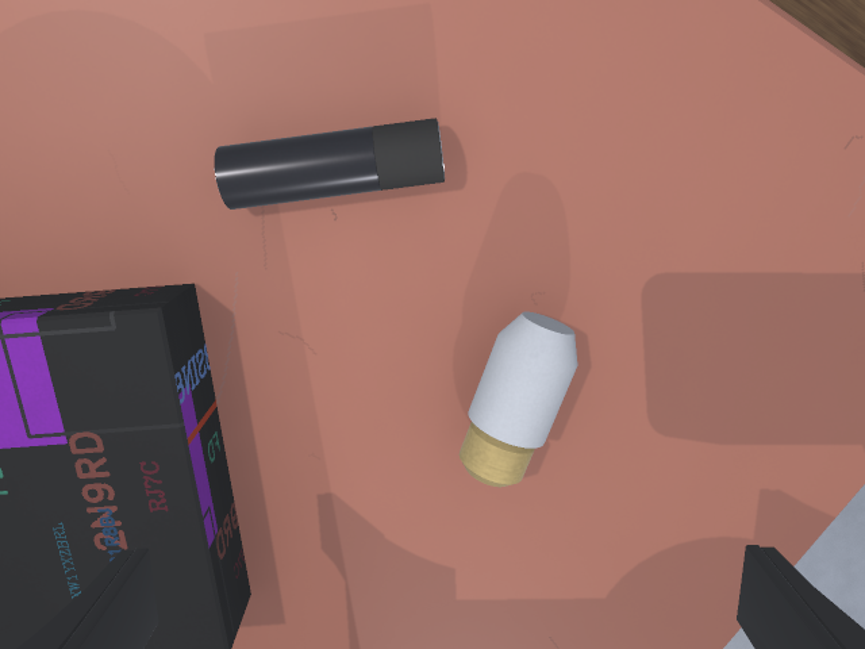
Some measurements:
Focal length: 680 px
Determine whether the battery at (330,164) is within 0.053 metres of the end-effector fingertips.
No
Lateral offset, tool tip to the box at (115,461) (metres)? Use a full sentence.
Seen from the wrist camera, the box at (115,461) is offset from the fingertips by 0.076 metres to the left.
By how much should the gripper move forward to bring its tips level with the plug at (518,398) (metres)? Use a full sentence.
The plug at (518,398) lies ahead of the gripper tips, along the gripper axis, by 0.041 metres.
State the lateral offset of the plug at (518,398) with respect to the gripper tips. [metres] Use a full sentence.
The lateral move that lines the hand up with the plug at (518,398) is 0.017 metres to the right.
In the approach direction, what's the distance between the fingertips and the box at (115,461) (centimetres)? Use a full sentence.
Only counting the approach direction, the box at (115,461) is forward of the fingertip plane by 3.5 centimetres.
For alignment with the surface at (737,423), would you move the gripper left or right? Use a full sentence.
In this image, the surface at (737,423) sits on the gripper's right.
